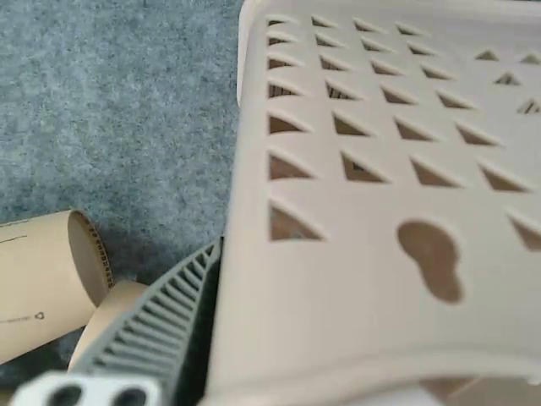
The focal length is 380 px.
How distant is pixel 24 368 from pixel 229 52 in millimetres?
203

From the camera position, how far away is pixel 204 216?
0.21m

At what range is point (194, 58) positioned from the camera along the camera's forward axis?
19.7 centimetres

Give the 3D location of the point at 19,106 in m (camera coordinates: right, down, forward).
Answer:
(-0.127, -0.050, 0.194)

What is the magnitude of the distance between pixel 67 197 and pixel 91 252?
35 millimetres

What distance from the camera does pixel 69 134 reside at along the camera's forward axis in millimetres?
197

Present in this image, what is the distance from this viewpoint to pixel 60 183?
19.9 centimetres

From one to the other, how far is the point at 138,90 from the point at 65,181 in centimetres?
6.1

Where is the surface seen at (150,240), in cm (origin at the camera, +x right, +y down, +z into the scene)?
(-6.4, 2.0, 20.6)

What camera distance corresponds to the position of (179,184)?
20.4 cm

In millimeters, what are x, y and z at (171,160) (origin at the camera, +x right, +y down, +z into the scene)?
(-52, -23, 202)

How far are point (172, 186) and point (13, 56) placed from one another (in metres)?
0.10

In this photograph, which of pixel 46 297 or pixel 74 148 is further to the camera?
pixel 74 148

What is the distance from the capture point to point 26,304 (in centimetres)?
15.1

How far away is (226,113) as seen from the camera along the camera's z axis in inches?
7.93

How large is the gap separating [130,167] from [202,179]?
0.04 m

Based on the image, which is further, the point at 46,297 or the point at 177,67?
the point at 177,67

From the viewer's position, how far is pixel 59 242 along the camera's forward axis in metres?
0.16

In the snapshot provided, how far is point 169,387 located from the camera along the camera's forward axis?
0.07m

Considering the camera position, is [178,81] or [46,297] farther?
[178,81]
